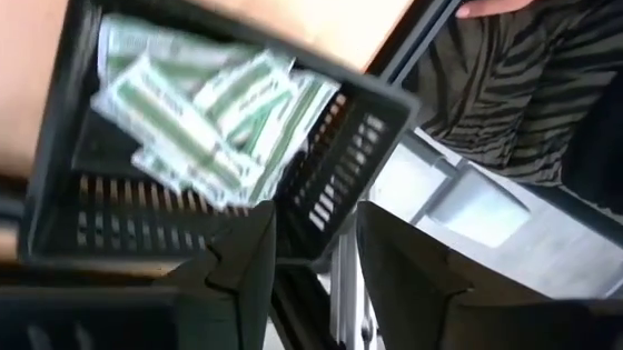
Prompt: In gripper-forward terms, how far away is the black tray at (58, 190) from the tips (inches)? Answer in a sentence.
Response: Measured along the approach axis, the fingertips are short of the black tray at (58, 190) by 2.2 in.

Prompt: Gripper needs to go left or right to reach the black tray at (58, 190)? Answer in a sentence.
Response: To center on the black tray at (58, 190), the arm must translate left.

